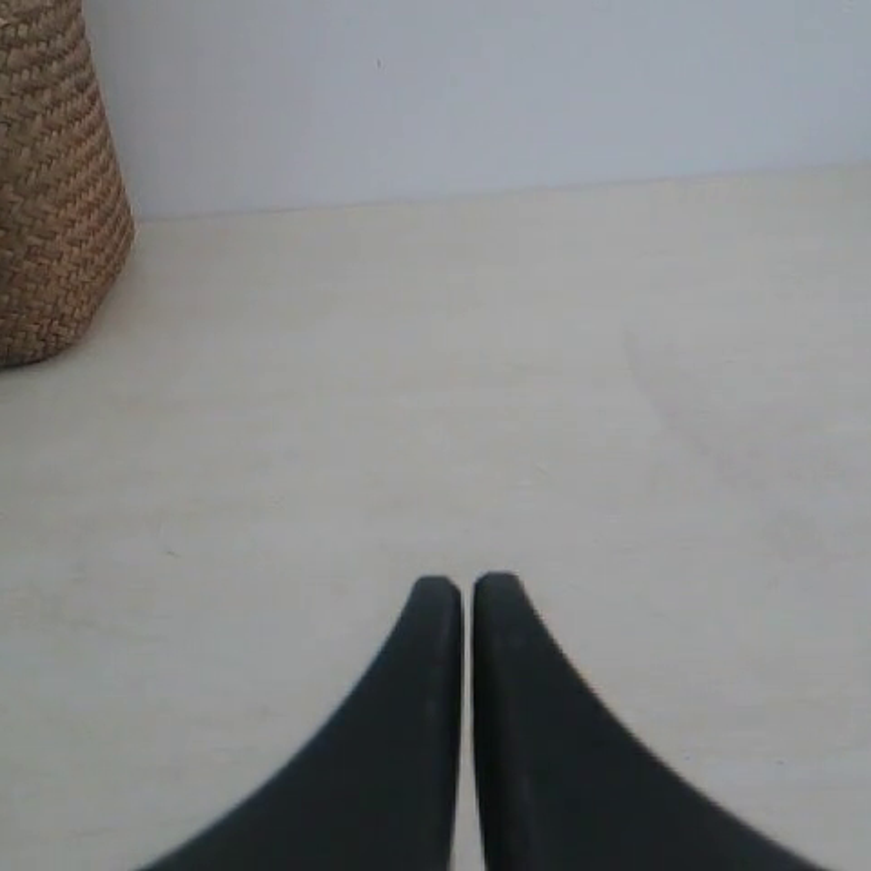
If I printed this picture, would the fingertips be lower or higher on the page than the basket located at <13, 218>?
Lower.

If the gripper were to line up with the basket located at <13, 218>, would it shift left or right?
left

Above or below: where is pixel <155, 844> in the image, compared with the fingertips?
Below.

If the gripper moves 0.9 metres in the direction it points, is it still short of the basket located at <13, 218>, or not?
No.

